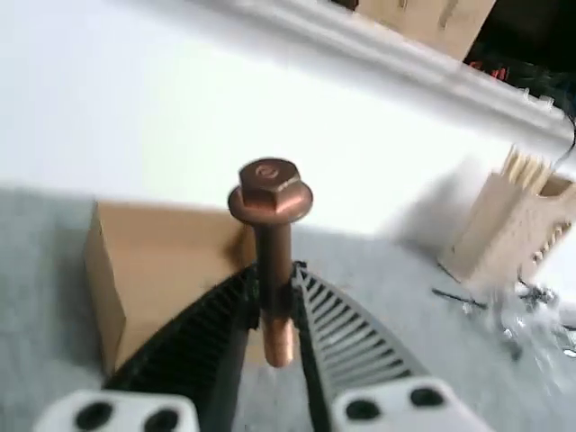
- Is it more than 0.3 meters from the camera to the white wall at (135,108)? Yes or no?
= Yes.
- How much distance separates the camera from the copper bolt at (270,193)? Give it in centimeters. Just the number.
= 9.7
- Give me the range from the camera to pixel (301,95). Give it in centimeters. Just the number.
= 47.3
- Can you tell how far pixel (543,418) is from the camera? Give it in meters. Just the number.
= 0.392
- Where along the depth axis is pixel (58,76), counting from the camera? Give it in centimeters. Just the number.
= 37.4
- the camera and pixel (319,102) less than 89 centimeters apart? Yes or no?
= Yes.
